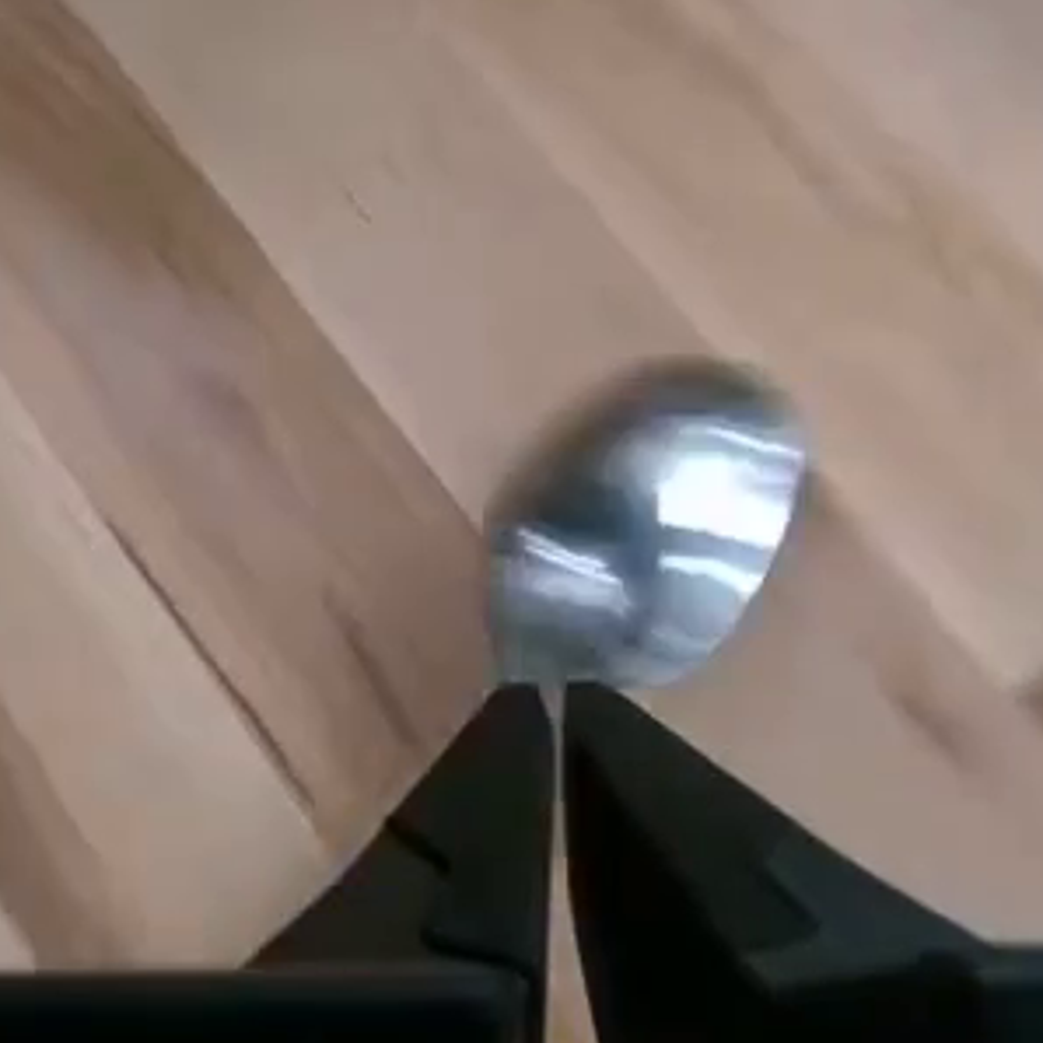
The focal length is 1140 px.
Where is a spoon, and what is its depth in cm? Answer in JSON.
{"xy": [642, 523], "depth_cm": 16.2}
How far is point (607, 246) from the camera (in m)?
0.172
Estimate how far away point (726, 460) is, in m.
0.163
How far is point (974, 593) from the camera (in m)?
0.159
